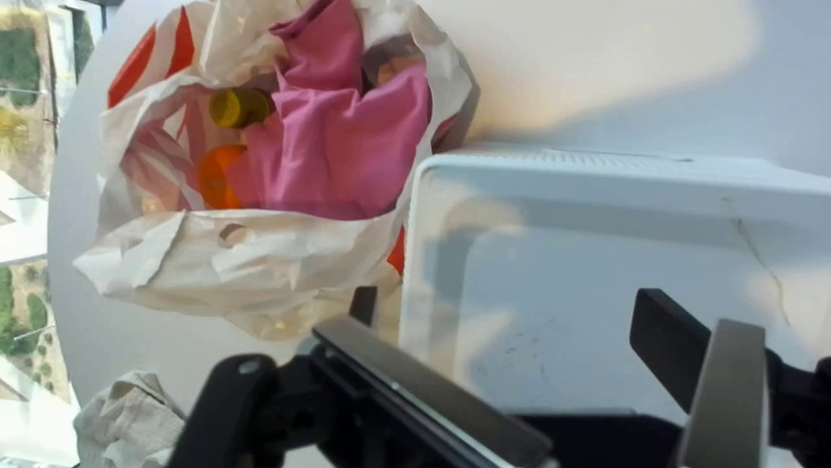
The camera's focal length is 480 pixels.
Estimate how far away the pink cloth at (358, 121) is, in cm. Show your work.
Physical size: about 13.3 cm
Edges: (273, 96), (419, 140)
Size in pixels = sqrt((419 - 273)^2 + (140 - 96)^2) = 152 px
Depth = focal length * physical size / size in pixels = 480 * 13.3 / 152 = 42.0 cm
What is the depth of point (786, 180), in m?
0.27
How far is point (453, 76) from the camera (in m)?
0.37
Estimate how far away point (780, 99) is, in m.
0.38
